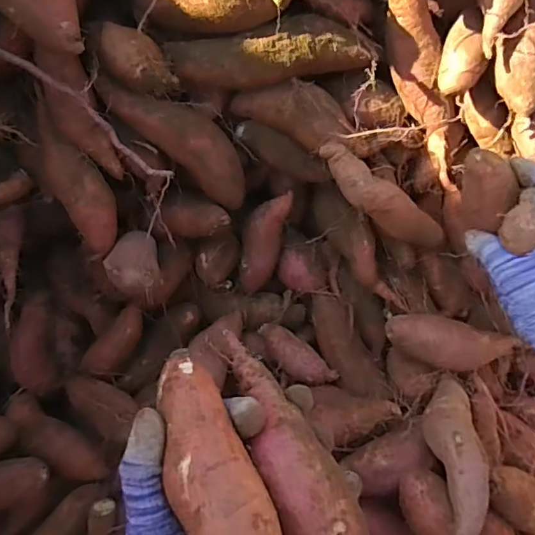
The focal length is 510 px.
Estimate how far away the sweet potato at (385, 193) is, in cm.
45.6
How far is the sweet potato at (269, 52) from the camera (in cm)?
44.5
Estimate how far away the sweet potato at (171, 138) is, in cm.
44.9
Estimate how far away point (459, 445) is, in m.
0.356
